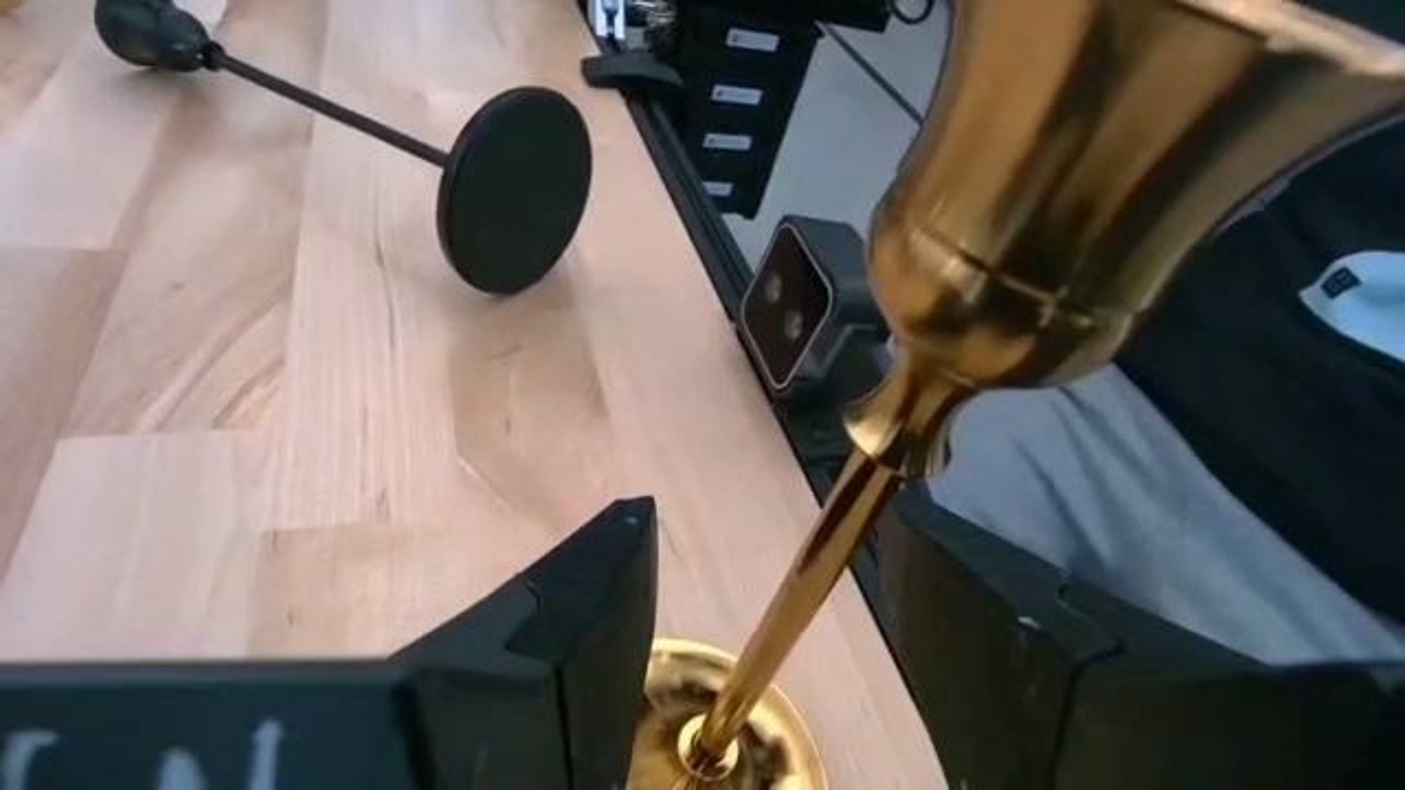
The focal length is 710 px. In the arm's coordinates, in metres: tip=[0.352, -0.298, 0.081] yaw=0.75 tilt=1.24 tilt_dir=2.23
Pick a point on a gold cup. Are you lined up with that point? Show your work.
Gold cup: pixel (1125, 113)
Going straight down, the gripper lands at: (665, 734)
Offset right in the image ≈ 0.000 m
Offset up in the image ≈ -0.021 m, after correcting for the viewing angle (in raw pixels, the point is above the landing spot)
Image right, in the arm's axes = (cos(yaw), sin(yaw)) = (cos(0.75), sin(0.75)) = (0.732, 0.682)
Image up, in the arm's axes = (-sin(yaw), cos(yaw)) = (-0.682, 0.732)
Move = offset right × image right + offset up × image up = 0.000 × (0.732, 0.682) + (-0.021) × (-0.682, 0.732) = (0.014, -0.015) m
New position = tip + move = (0.352, -0.298) + (0.014, -0.015) = (0.366, -0.313) m
Distance to move = √(0.014² + (-0.015)²) = 0.021 m
Lined up (within 0.02 m)? 0.021 ≥ 0.02, so no
